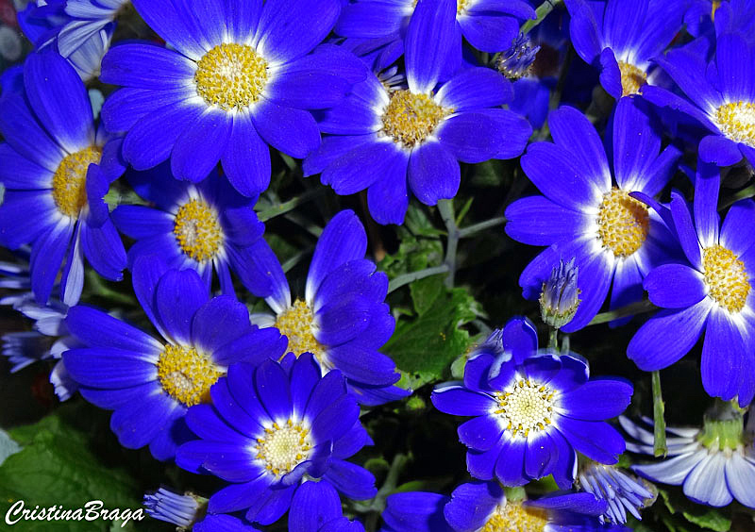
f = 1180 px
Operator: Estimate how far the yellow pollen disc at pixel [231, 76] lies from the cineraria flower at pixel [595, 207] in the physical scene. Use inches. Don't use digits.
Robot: Three inches
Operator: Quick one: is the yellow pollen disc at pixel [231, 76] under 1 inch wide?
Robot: Yes
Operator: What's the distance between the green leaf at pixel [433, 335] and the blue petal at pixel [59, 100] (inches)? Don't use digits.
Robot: Three inches
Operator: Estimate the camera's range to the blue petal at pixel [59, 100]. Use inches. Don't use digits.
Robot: Nine inches
